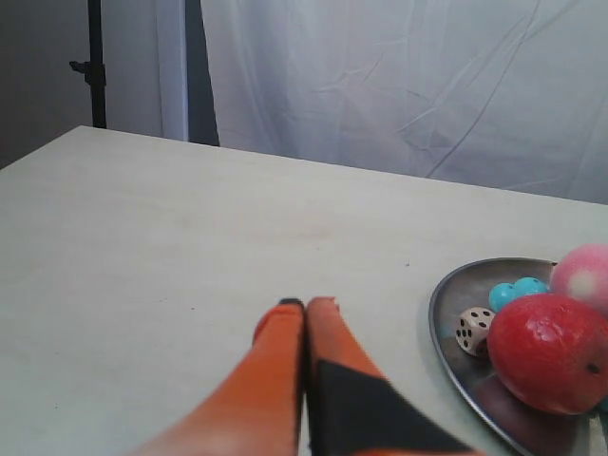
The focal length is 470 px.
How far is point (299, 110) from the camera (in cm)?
80.0
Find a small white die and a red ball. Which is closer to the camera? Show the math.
Small white die: pixel (471, 330), depth ~ 37.3 cm
Red ball: pixel (546, 351), depth ~ 30.9 cm
Compare the depths: 30.9 < 37.3
Answer: red ball
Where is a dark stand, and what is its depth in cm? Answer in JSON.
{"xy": [93, 67], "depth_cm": 80.3}
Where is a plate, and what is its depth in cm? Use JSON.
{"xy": [451, 323], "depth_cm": 40.6}
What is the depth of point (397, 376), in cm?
35.5
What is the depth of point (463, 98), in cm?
73.1
